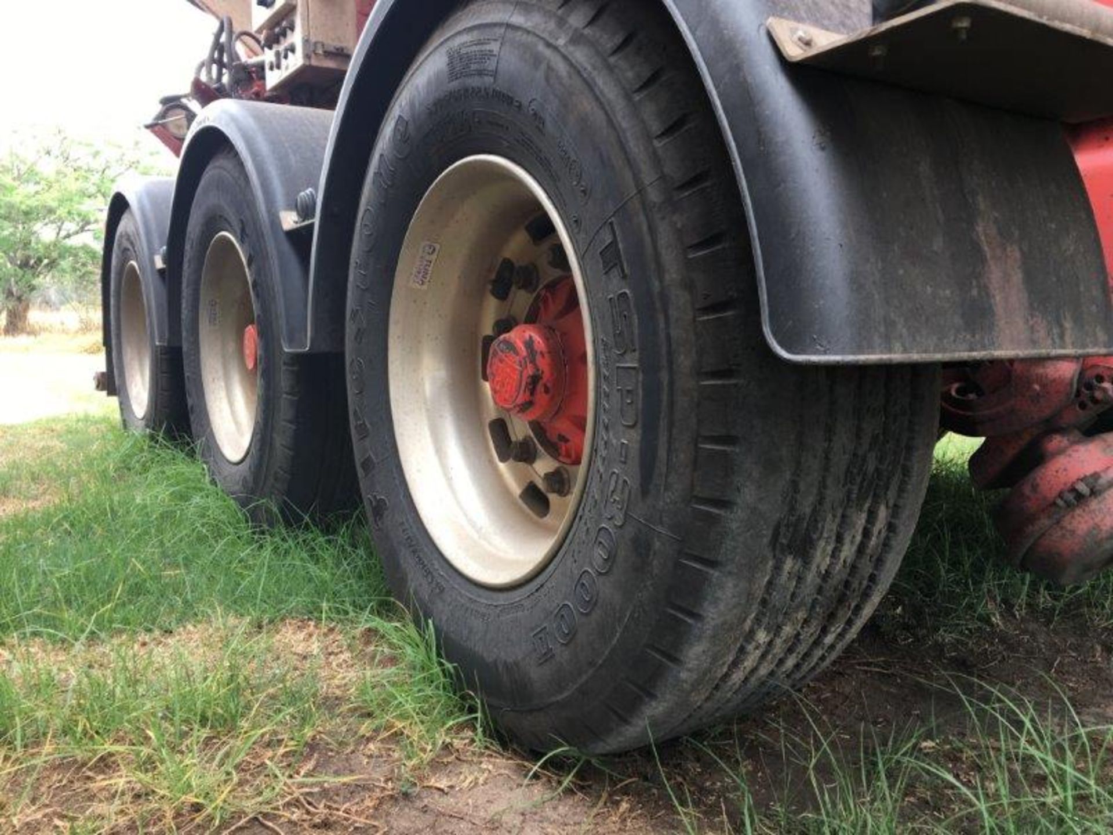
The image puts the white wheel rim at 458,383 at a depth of 190 centimetres.
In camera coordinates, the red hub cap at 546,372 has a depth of 170 centimetres.
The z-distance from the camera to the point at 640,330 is 145 centimetres.
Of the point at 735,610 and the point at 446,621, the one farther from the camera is the point at 446,621.
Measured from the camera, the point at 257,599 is 202 centimetres away.
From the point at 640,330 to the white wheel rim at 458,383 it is 51 centimetres.
